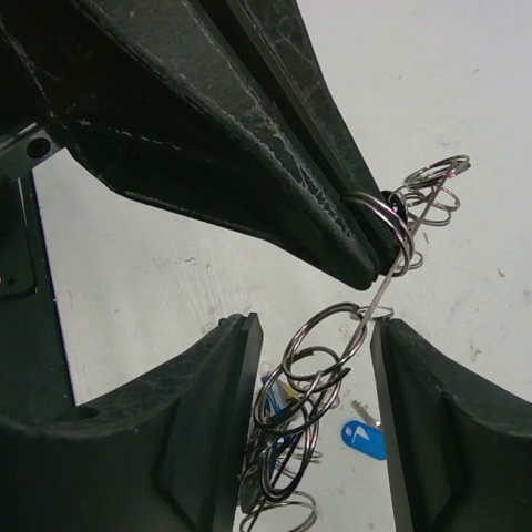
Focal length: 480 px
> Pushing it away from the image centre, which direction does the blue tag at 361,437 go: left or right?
Right
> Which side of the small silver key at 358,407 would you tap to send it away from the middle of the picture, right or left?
Left
